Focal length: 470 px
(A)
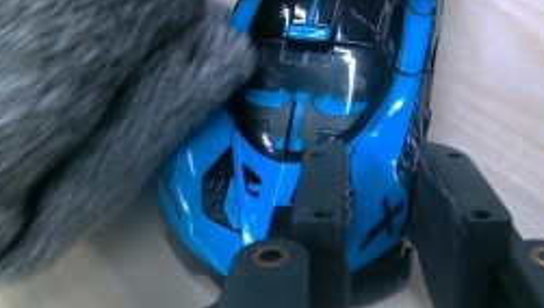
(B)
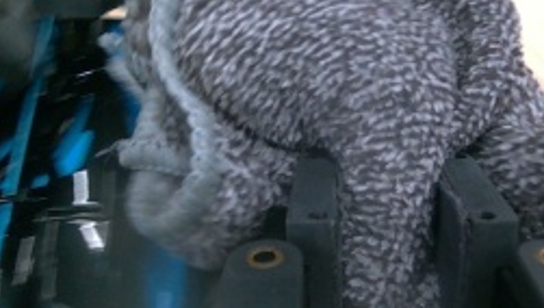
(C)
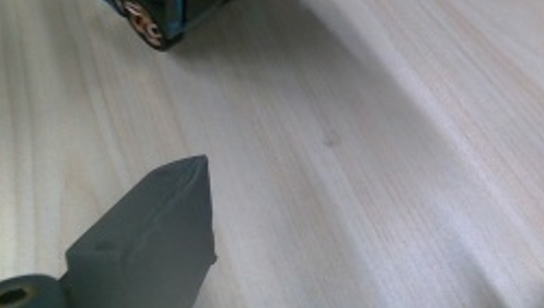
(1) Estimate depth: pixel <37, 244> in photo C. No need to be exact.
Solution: about 146 mm
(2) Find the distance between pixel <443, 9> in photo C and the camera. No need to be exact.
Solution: about 176 mm
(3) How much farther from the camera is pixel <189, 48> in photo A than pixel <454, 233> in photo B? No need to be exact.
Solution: 55 mm
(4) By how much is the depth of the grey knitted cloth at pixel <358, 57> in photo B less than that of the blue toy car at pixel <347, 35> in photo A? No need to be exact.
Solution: 49 mm
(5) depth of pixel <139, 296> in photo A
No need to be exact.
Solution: about 133 mm
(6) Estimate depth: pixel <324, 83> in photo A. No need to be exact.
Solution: about 120 mm
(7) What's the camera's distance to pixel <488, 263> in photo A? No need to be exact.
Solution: about 69 mm
